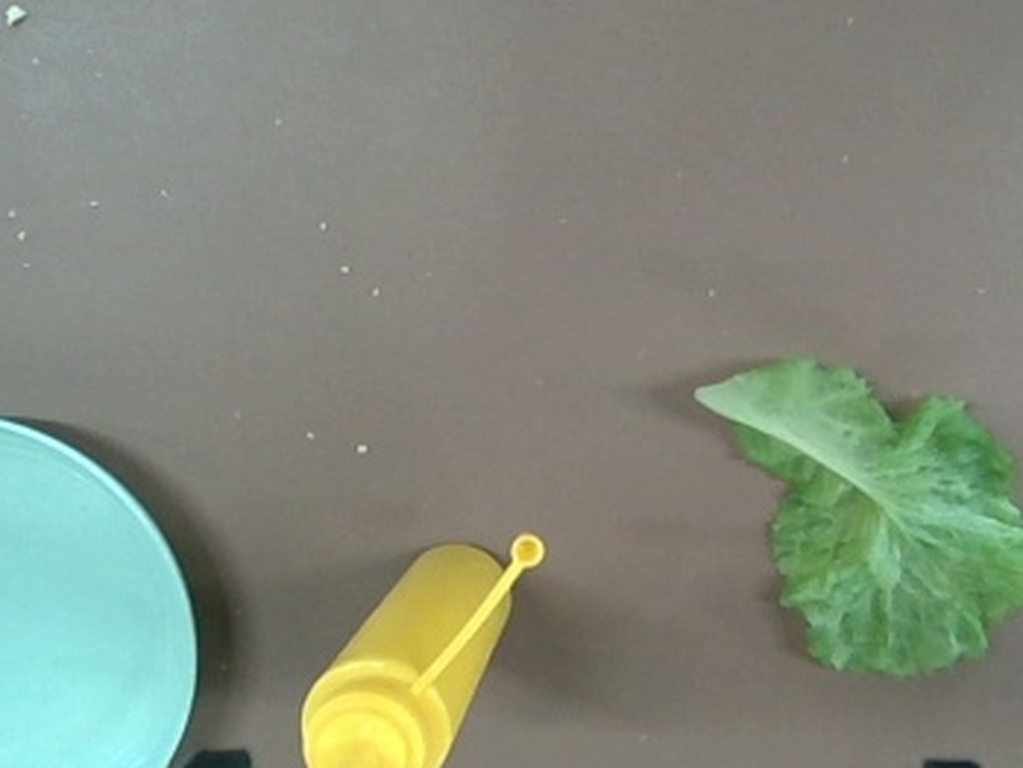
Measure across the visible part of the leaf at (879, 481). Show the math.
True span: about 13.8 cm
Edge pixels: (831, 368), (955, 660)
Span in pixels = sqrt((955 - 831)^2 + (660 - 368)^2) = 317 px
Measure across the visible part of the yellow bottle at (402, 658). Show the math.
True span: about 4.4 cm
Edge pixels: (356, 635), (472, 692)
Span in pixels = sqrt((472 - 356)^2 + (692 - 635)^2) = 129 px
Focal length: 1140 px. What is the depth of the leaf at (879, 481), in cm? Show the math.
Depth = focal length * true span / span in pixels = 1140 * 13.8 / 317 = 49.6 cm
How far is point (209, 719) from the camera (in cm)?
50.3
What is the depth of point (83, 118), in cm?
47.0
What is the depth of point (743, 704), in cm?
50.2
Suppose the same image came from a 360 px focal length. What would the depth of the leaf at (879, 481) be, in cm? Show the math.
Depth = focal length * true span / span in pixels = 360 * 13.8 / 317 = 15.7 cm
